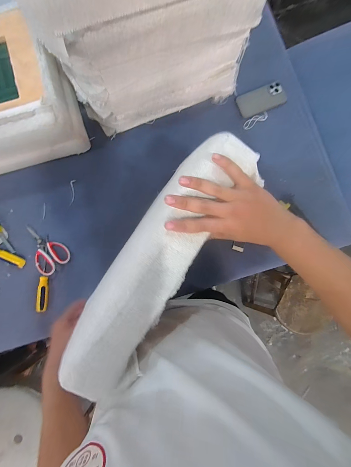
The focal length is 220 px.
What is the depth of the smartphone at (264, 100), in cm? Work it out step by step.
Opposite edges: (238, 109), (284, 90)
True size across the view ≈ 16.9 cm
Apparent size = √((284 − 238)² + (109 − 90)²) = 50 px
Distance from the camera = focal length × true size / apparent size = 220 × 16.9 / 50 = 74.4 cm
